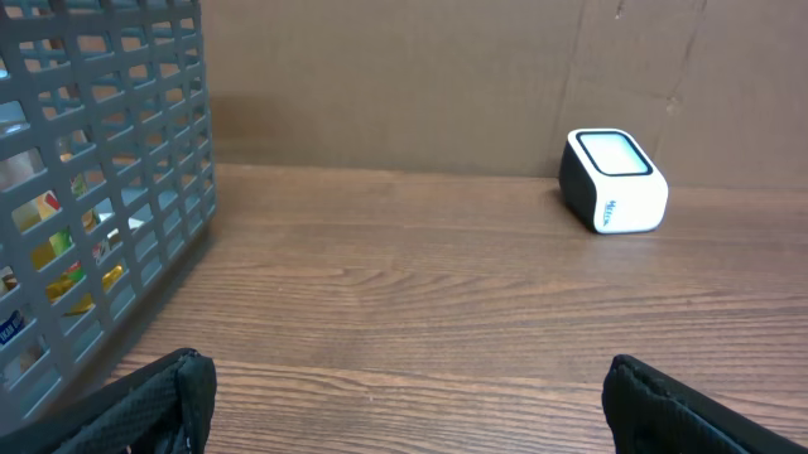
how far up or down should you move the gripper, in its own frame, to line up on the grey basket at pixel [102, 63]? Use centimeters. Shift 5.4 centimeters up.
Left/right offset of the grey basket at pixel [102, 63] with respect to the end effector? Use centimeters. About 17.5 centimeters left, I think.
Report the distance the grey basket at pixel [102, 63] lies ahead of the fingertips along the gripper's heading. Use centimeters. Looks like 18.2 centimeters.
